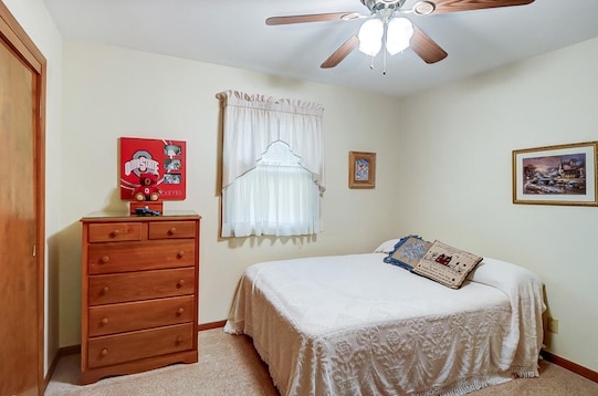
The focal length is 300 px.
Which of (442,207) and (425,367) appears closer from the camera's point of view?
(425,367)

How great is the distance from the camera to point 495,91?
2.76 meters

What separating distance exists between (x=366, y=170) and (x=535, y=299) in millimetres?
1920

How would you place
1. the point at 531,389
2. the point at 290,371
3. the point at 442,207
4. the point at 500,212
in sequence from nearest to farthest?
the point at 290,371
the point at 531,389
the point at 500,212
the point at 442,207

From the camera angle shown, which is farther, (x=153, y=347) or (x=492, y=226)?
(x=492, y=226)

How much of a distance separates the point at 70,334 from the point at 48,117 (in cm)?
168

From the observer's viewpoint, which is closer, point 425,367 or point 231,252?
point 425,367

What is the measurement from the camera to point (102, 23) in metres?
2.02

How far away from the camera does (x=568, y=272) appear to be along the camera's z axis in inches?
92.1

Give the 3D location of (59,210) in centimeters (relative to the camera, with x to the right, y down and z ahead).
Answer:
(-186, 10, 224)

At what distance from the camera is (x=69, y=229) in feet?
7.57

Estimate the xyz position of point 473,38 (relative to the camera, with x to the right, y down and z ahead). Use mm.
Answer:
(1292, -1189, 2206)

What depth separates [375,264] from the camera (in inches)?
113

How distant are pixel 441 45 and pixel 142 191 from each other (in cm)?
270

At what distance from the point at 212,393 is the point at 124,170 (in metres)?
1.80

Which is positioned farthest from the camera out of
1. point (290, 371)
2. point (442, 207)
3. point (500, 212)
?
point (442, 207)

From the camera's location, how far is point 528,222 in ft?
8.37

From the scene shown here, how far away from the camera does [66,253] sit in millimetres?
2305

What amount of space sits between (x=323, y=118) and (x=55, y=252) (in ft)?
8.84

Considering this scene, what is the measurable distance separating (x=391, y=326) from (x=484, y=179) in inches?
74.3

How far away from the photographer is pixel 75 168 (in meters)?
2.31

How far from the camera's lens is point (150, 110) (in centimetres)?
252

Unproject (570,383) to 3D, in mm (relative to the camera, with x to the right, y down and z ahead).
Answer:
(1889, 1286, 2178)
